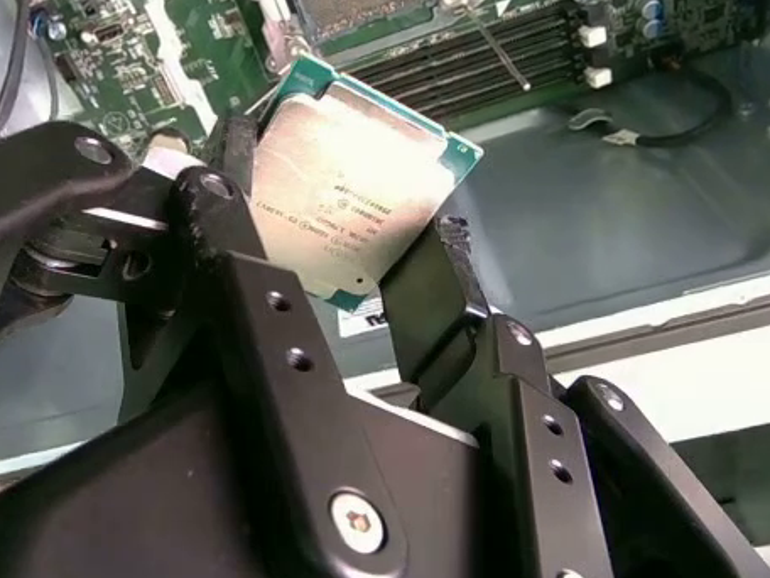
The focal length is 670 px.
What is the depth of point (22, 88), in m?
0.333
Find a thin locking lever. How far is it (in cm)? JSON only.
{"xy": [505, 54], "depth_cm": 30.1}
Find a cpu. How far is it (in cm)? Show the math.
Location: (367, 195)
Edge pixels: (257, 143), (419, 234)
Size in pixels = sqrt((419 - 257)**2 + (234 - 143)**2) = 186 px
Real size ~ 4.2 cm
Depth = focal length * real size / size in pixels = 670 * 4.2 / 186 = 15.1 cm
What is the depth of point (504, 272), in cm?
24.5
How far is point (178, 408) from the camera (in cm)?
7.5
